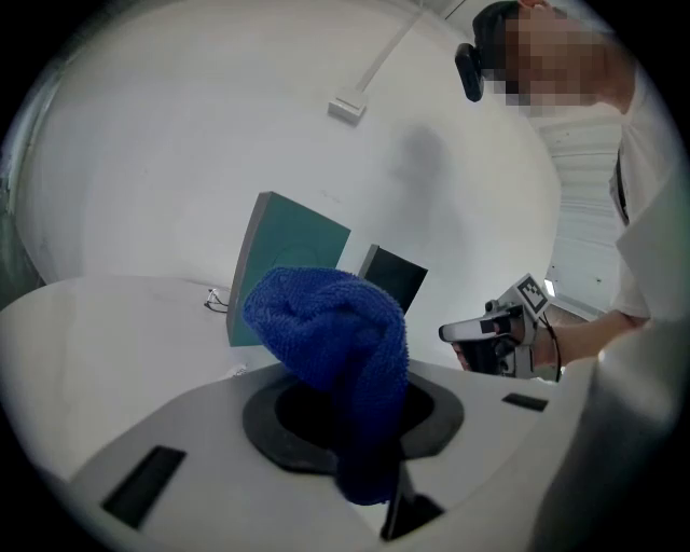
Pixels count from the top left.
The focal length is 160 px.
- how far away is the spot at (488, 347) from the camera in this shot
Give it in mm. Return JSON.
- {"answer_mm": 182}
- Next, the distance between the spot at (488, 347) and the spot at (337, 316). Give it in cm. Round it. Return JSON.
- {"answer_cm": 26}
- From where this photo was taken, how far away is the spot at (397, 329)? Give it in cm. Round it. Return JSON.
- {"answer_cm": 6}
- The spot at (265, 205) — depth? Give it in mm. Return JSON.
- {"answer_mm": 175}
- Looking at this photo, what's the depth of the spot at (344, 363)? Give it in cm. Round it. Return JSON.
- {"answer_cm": 7}
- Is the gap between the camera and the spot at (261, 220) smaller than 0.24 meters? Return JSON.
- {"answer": true}
